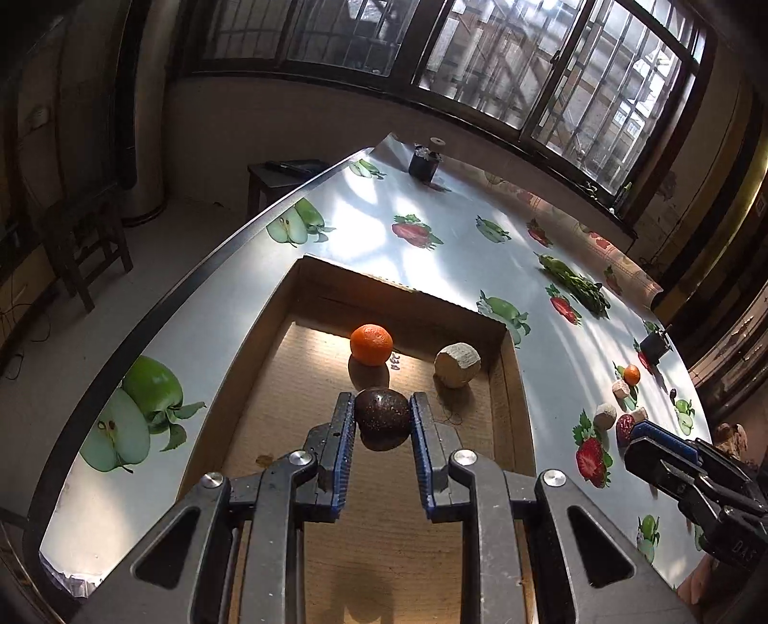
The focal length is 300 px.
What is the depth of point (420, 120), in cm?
101.5
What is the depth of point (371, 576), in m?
0.127
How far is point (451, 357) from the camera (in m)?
0.225
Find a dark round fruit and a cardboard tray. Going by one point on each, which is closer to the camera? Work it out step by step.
Dark round fruit: at (382, 414), depth: about 10.9 cm
Cardboard tray: at (385, 566), depth: about 13.3 cm
Compare the depths: 10.9 < 13.3
Closer to the camera: dark round fruit
